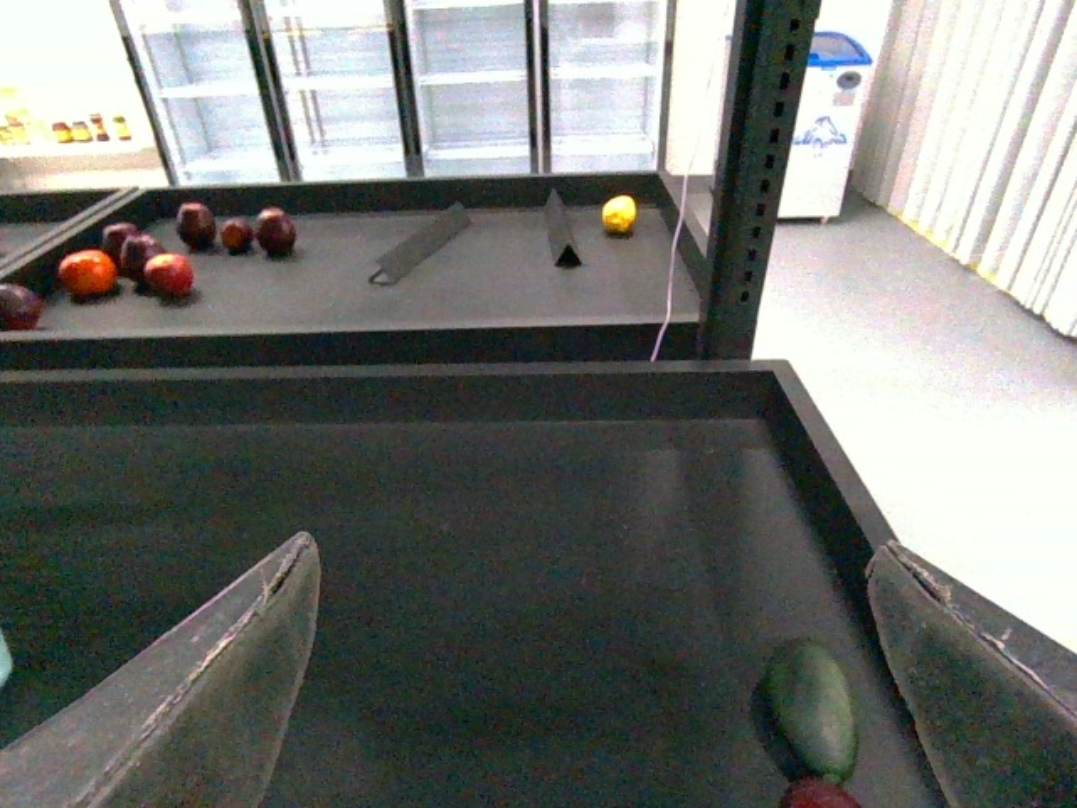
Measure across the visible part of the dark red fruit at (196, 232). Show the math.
Real span ≈ 9.3 cm
Opposite edges: (196, 202), (196, 249)
Span in pixels = 249 − 202 = 47 px
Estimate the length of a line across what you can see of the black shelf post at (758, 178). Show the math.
Real span ≈ 7.1 cm
Opposite edges: (716, 171), (782, 182)
Span in pixels = √((782 − 716)² + (182 − 171)²) = 67 px
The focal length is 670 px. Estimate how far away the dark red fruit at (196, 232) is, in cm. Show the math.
Distance from the camera = focal length × real span / span in pixels = 670 × 9.3 / 47 = 132.6 cm
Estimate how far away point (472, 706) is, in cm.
51.0
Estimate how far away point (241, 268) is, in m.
1.258
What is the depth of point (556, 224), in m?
1.345
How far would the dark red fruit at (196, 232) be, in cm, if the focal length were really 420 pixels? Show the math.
Distance from the camera = focal length × real span / span in pixels = 420 × 9.3 / 47 = 83.1 cm
